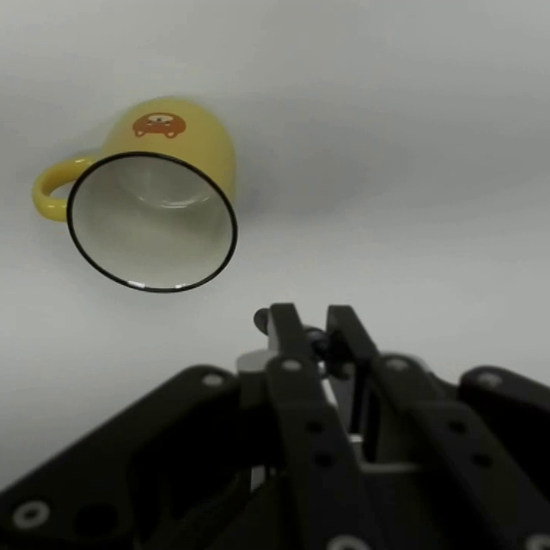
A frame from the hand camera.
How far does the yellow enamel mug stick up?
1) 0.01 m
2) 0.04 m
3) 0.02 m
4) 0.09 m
4
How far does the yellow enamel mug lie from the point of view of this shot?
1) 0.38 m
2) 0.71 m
1
